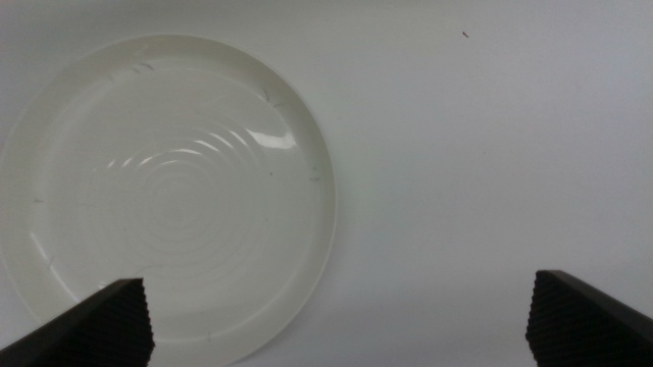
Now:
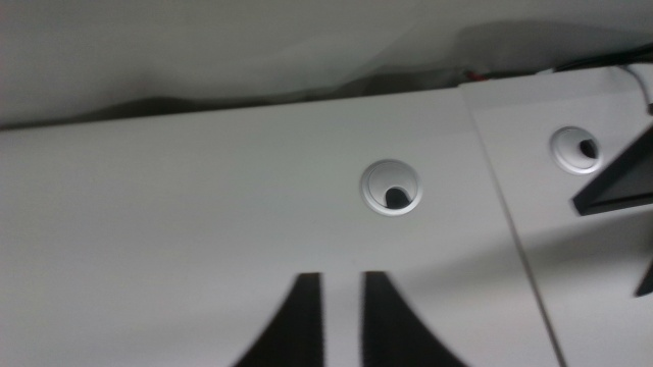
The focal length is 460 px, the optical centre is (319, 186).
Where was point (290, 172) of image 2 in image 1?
out of view
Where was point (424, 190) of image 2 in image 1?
out of view
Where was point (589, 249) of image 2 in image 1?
out of view
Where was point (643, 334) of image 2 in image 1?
out of view
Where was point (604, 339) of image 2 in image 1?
out of view
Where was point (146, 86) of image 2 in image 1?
out of view
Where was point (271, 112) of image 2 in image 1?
out of view
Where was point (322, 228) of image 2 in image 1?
out of view
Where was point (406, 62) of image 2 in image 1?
out of view
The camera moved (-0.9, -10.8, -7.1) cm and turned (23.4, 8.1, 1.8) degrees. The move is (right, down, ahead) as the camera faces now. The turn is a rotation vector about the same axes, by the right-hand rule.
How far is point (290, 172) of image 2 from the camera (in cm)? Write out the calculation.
In image 1: out of view, so can't triangulate
Depth by eye ≈ 42.6 cm
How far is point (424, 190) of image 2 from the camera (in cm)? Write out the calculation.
In image 1: out of view, so can't triangulate
Depth by eye ≈ 43.3 cm
